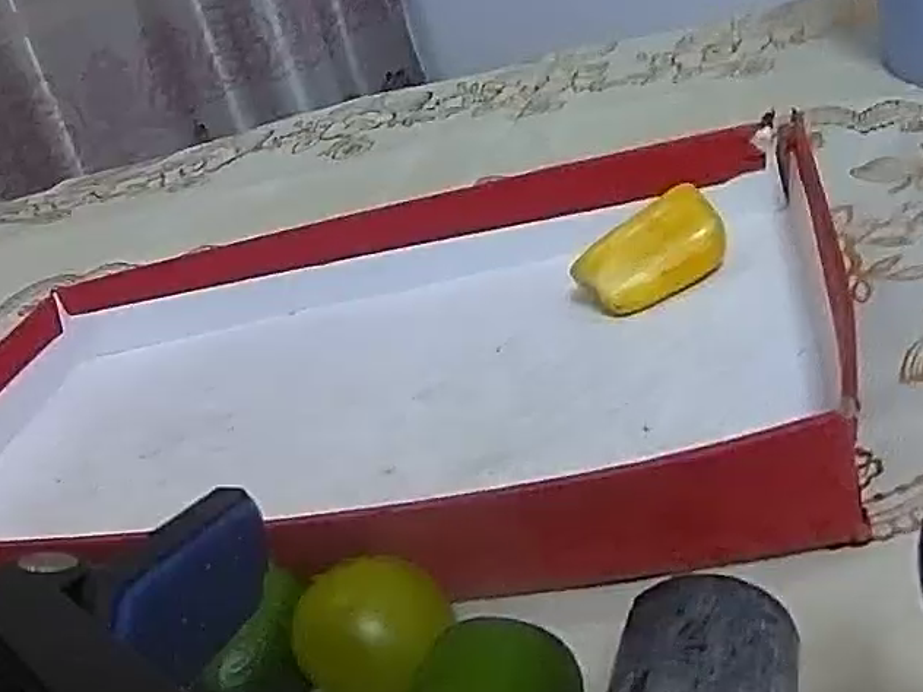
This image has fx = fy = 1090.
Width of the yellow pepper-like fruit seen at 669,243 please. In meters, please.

The yellow pepper-like fruit seen at 669,243 has a width of 0.028 m.

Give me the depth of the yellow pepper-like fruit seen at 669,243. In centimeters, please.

From where the picture was taken, the yellow pepper-like fruit seen at 669,243 is about 35.1 cm away.

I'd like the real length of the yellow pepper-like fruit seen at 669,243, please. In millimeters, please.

Tip to tip, the yellow pepper-like fruit seen at 669,243 measures about 48 mm.

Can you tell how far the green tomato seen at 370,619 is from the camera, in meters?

The green tomato seen at 370,619 has a depth from the camera of 0.210 m.

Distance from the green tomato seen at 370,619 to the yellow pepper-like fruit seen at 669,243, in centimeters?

The direct distance between the yellow pepper-like fruit seen at 669,243 and the green tomato seen at 370,619 works out to 17.5 cm.

